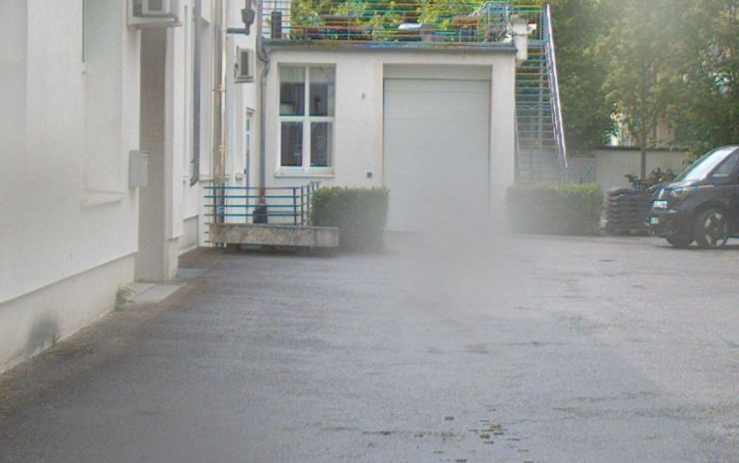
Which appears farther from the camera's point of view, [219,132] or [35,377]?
[219,132]

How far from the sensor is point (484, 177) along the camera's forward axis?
113ft

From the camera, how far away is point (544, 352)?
11.2 meters

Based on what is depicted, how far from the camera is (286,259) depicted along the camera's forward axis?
20.6 metres

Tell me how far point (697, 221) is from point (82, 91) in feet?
59.2

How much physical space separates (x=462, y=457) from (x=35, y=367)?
4.05m

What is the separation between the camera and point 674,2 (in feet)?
131

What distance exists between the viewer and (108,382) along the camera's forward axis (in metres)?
9.54

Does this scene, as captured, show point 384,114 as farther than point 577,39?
No

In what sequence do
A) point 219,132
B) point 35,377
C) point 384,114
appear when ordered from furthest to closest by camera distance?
point 384,114 → point 219,132 → point 35,377

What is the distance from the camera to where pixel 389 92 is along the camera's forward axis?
3441 cm

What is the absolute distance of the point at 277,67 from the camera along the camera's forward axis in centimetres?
3382

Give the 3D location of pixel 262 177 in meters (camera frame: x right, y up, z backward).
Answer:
(-2.40, 1.15, -33.82)

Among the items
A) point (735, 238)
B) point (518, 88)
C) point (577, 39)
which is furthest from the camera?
point (577, 39)

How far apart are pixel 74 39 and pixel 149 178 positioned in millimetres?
5401

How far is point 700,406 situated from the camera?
8667mm

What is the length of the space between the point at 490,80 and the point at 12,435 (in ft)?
89.6

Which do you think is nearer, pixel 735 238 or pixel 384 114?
pixel 735 238

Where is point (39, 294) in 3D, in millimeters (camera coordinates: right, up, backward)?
(-2310, -415, -10711)

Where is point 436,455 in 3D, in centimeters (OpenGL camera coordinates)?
(32, -101, -716)

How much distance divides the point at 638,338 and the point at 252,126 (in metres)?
21.6

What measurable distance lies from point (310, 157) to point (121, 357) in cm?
2385

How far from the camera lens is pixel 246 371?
10066mm
